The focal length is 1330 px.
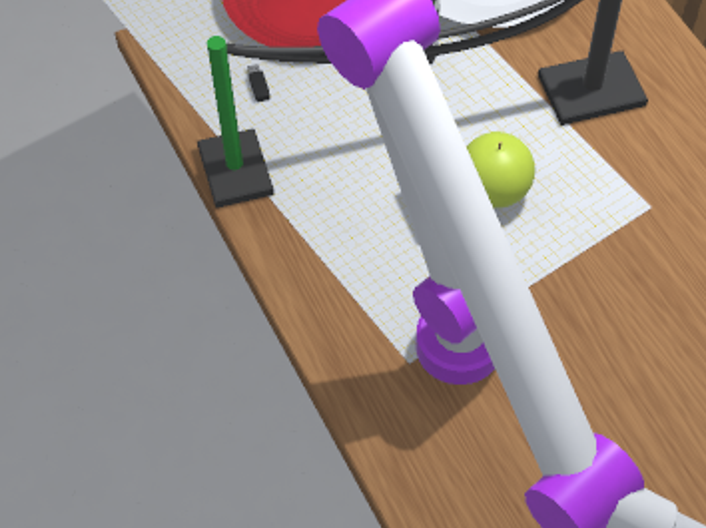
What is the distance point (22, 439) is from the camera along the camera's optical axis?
6.889 ft

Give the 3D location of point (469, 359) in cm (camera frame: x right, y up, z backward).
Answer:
(11.1, -9.1, -126.1)

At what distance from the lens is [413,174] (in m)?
1.038

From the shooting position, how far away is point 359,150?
144.3 centimetres

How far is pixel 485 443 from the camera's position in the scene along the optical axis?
1.252m

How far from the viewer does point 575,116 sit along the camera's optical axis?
1.449 meters

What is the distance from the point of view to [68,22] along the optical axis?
8.430 feet

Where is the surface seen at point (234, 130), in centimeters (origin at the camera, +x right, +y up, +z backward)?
(-11.8, 13.4, -136.0)

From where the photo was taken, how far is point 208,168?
1.414 metres

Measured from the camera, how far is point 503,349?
3.363 ft

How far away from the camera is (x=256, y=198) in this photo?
4.613 ft
